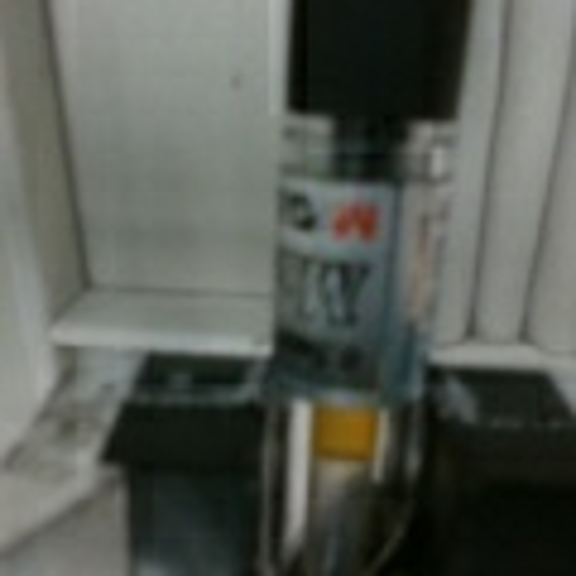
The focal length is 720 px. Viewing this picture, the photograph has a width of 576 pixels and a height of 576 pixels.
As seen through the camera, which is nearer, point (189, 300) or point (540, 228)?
point (540, 228)

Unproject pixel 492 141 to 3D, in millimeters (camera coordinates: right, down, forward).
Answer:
(29, -28, 119)

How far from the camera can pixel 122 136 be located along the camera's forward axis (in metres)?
0.134

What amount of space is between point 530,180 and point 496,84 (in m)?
0.017

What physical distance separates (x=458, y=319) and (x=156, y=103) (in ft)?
0.220

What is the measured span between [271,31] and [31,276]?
60 mm

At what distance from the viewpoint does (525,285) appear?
0.425 feet

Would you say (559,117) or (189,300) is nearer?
(559,117)

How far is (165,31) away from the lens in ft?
0.413

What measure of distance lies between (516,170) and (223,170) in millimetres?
52

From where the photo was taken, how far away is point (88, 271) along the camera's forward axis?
14.8 cm

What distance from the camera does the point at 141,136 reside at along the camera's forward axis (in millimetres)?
134

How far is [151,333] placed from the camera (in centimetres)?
13.7

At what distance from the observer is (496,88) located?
0.383ft

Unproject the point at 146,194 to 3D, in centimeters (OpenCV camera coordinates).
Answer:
(-3.1, -2.2, 13.9)

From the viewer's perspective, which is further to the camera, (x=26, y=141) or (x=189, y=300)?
(x=189, y=300)

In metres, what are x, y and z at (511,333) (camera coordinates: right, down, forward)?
(0.037, 0.004, 0.133)

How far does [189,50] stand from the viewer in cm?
12.7

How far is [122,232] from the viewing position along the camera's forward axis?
0.469ft

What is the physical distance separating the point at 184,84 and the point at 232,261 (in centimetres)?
3.4
